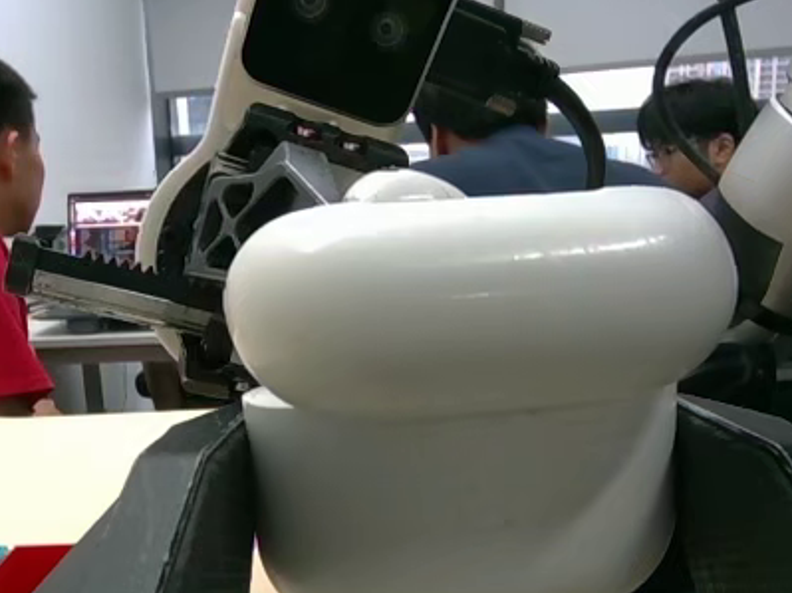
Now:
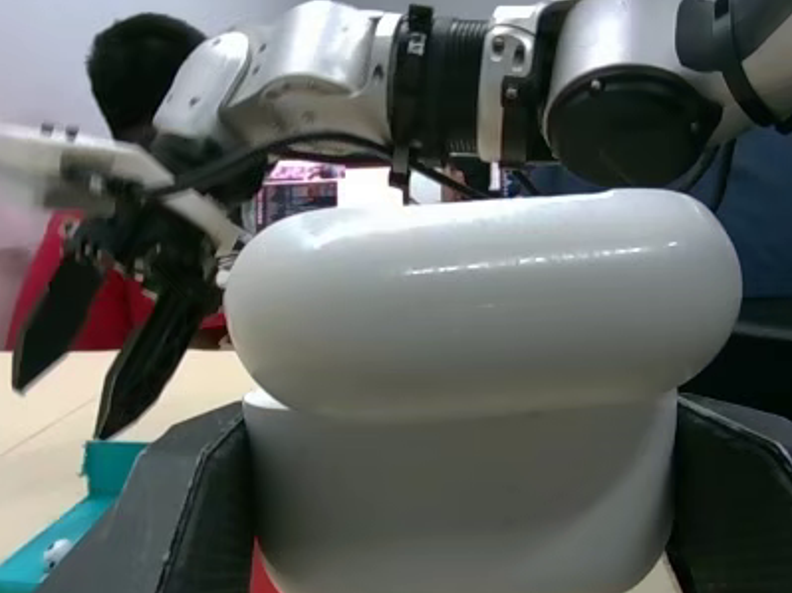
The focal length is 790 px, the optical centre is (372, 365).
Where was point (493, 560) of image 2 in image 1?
moved
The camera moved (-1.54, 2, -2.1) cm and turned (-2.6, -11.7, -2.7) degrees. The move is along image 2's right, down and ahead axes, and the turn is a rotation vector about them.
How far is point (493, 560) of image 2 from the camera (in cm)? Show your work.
Same point in image 1: it moved, so can't triangulate
Depth ≈ 8.8 cm
